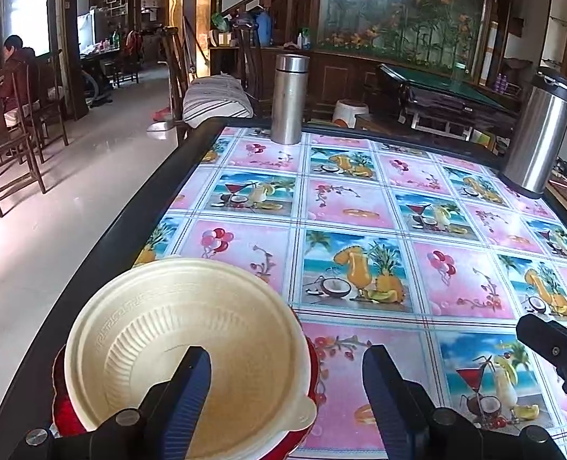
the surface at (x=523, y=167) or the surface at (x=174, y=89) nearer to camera The surface at (x=523, y=167)
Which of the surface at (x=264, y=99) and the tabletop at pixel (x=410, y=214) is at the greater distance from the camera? The surface at (x=264, y=99)
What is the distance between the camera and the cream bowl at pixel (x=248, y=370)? About 19.5 cm
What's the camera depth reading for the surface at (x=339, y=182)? About 54.9 cm
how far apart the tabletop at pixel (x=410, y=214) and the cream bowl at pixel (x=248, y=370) About 37.8 cm
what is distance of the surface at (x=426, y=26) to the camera About 273.6 cm
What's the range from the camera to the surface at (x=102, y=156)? About 241.7 cm
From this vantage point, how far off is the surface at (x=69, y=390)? About 13.9 cm
